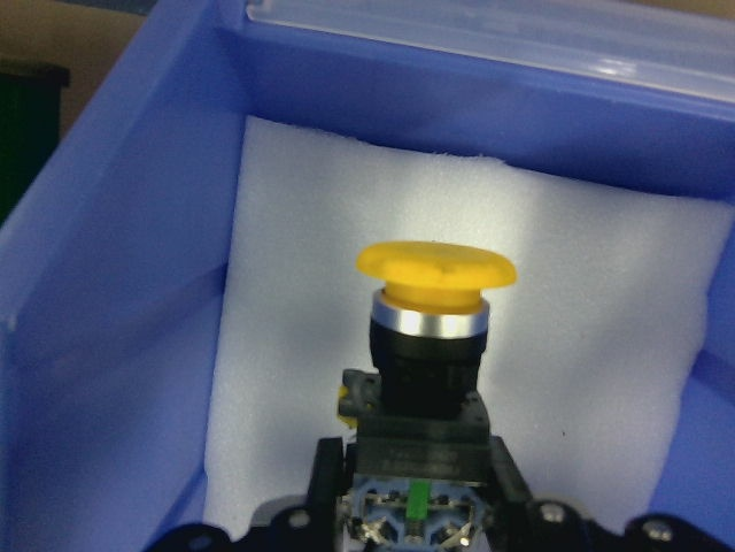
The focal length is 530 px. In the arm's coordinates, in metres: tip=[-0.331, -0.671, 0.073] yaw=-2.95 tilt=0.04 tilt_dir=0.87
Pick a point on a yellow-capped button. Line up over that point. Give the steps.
Yellow-capped button: pixel (432, 276)
Where the gripper would land: (409, 469)
Error right in the image ≈ 0.006 m
Error up in the image ≈ 0.062 m
Image right, in the arm's axes = (cos(yaw), sin(yaw)) = (cos(-2.95), sin(-2.95)) = (-0.982, -0.190)
Image up, in the arm's axes = (-sin(yaw), cos(yaw)) = (0.190, -0.982)
Move = error right * image right + error up * image up = 0.006 * (-0.982, -0.190) + 0.062 * (0.190, -0.982) = (0.006, -0.062) m
Target = tip + move = (-0.331, -0.671) + (0.006, -0.062) = (-0.325, -0.733) m
Distance to move = sqrt(0.006^2 + (-0.062)^2) = 0.062 m
Lined up already (within 0.02 m)? 0.062 >= 0.02, so no
